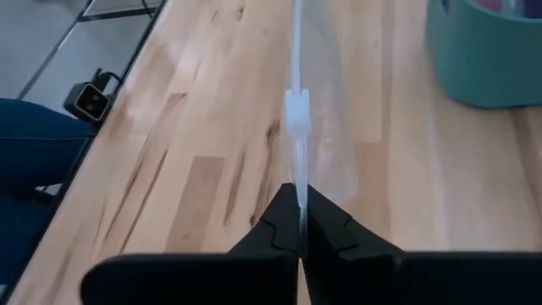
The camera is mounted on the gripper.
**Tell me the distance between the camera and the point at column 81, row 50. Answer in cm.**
The point at column 81, row 50 sits about 207.2cm away.

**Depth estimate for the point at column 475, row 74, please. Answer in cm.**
I'd estimate 24.1cm.

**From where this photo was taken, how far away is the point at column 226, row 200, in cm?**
The depth is 31.0cm.

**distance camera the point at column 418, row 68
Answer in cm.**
Depth: 32.5cm.

